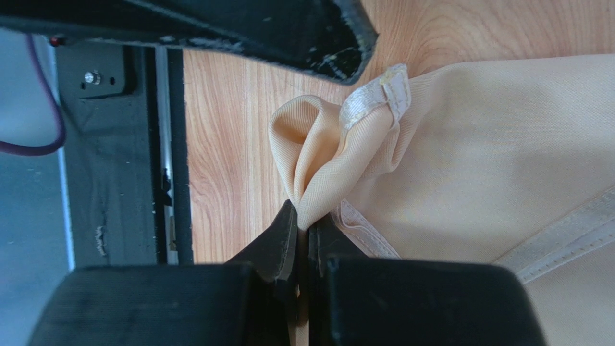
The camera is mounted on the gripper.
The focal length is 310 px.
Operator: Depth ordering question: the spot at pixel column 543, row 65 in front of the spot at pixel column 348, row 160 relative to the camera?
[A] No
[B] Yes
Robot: [A]
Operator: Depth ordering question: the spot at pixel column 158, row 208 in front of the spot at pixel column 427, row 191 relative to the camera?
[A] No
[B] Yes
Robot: [A]
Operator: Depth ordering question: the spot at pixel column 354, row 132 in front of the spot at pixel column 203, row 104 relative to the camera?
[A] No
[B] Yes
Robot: [B]
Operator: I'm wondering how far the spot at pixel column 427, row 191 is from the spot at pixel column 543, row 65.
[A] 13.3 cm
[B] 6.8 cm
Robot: [B]
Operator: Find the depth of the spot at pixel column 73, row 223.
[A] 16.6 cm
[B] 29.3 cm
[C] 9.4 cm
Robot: [B]
